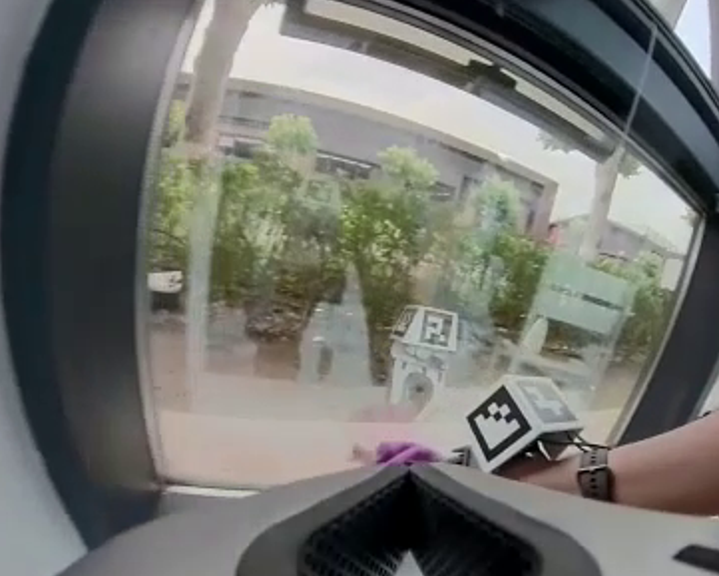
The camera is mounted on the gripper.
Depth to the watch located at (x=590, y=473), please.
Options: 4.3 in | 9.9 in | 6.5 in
6.5 in
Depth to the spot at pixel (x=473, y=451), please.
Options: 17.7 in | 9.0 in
9.0 in
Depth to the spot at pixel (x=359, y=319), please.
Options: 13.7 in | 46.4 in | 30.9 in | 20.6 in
13.7 in
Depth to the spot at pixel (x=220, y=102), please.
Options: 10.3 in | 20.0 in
10.3 in
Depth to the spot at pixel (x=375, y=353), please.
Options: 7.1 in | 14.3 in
14.3 in
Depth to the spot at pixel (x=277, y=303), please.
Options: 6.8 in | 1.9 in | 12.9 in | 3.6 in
12.9 in
